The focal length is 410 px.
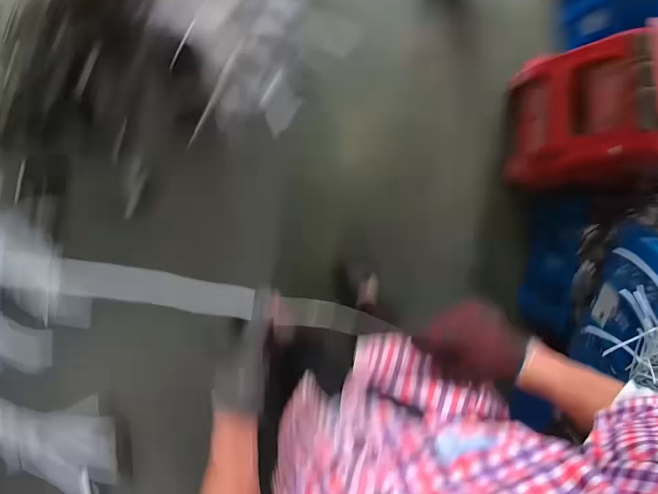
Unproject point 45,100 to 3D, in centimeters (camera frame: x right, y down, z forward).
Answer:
(-31.1, -15.5, 35.1)

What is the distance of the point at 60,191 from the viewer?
46.4cm

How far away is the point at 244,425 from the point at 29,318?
388 millimetres

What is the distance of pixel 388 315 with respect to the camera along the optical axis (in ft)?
4.062

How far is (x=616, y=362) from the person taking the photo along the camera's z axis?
0.696 meters

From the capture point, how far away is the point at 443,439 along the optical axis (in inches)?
11.74

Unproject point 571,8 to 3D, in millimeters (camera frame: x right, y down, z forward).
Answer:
(825, -765, 1021)

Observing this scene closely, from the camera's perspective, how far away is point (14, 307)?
0.495 metres

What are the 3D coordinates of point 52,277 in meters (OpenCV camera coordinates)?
(-0.393, 0.053, 0.493)

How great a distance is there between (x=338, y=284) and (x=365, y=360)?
70.6cm

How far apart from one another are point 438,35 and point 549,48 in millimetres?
415

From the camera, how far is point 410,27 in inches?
51.18

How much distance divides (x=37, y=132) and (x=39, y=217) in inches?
4.81

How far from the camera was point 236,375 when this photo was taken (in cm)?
38.1

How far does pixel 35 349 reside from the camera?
51.7 cm

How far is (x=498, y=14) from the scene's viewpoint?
1.231 metres
